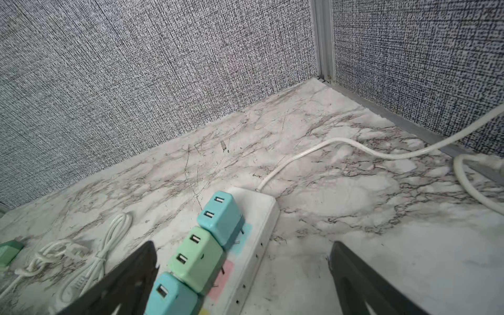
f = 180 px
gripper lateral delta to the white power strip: 0.8 inches to the left
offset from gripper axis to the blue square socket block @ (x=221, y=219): 1.0 inches to the left, 1.9 inches down
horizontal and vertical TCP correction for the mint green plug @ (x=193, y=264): 1.8 inches to the left, 2.4 inches down
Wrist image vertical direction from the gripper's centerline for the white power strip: down
